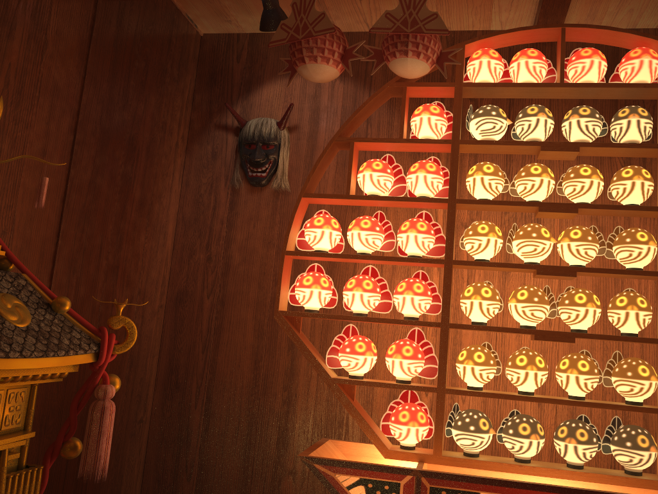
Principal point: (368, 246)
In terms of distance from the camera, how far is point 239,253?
2.79 m

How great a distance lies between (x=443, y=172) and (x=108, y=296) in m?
1.46

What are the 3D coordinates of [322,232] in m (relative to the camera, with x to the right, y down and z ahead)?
(-0.17, -0.05, 2.07)

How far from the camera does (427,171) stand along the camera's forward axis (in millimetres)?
2047

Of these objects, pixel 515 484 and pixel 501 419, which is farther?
pixel 501 419

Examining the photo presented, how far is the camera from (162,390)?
2736 mm

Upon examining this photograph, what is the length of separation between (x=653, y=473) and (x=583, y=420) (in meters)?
0.68

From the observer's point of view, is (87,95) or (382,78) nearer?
(87,95)

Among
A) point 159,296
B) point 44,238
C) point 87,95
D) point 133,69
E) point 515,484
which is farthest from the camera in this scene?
point 159,296

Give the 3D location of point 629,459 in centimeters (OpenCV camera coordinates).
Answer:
(83, 67, 180)

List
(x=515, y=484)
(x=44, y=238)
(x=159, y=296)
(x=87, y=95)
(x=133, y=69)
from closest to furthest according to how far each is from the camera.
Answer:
(x=515, y=484), (x=44, y=238), (x=87, y=95), (x=133, y=69), (x=159, y=296)

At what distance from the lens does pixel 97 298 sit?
7.48 ft

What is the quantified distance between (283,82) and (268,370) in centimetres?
144

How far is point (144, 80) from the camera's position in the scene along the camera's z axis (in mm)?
2523

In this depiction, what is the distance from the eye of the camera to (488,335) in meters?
2.54

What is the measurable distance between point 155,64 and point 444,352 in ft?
6.05

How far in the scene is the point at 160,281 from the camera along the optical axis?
9.03 ft

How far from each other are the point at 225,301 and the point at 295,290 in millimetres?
811

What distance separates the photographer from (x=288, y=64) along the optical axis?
2.06 metres

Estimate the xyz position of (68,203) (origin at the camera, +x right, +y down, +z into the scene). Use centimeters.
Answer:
(-110, -16, 207)

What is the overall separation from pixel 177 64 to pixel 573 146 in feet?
6.31

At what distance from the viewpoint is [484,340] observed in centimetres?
254

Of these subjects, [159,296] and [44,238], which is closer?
[44,238]
